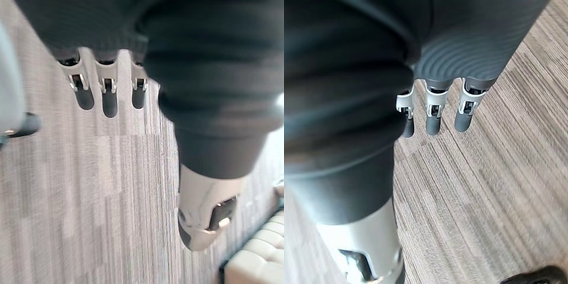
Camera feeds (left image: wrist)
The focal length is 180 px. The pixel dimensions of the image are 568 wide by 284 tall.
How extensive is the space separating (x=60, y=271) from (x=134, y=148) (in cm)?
52.3

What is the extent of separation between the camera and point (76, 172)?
62.5 cm

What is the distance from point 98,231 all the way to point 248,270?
3.572 feet

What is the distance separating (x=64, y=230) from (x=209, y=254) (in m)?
1.01

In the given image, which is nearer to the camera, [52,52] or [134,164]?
[52,52]

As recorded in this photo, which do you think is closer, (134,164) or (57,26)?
(57,26)

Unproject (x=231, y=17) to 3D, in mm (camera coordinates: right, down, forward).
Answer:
(20, -29, 43)

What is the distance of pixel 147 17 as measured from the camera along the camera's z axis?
53mm

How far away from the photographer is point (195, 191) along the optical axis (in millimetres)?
71

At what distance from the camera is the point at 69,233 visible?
60.6 cm

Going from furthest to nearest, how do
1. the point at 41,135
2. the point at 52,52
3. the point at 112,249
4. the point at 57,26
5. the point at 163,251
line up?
1. the point at 163,251
2. the point at 112,249
3. the point at 41,135
4. the point at 52,52
5. the point at 57,26

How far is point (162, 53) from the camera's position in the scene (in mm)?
56

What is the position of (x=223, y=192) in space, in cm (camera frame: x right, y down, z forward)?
(3.1, 1.9, 6.8)

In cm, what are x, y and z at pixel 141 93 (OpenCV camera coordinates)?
(-0.1, -4.4, 16.3)

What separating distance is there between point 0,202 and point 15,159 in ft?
0.41

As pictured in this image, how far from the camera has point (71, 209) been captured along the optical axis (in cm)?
61.4

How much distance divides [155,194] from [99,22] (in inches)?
34.39

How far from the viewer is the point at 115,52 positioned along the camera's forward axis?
11.1 cm

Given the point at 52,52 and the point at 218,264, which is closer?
the point at 52,52

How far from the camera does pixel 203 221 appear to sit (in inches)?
3.01

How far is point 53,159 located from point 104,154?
18.7 centimetres

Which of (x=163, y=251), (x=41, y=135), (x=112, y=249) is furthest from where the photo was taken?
(x=163, y=251)

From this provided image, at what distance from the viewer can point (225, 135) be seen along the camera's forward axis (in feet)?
0.19
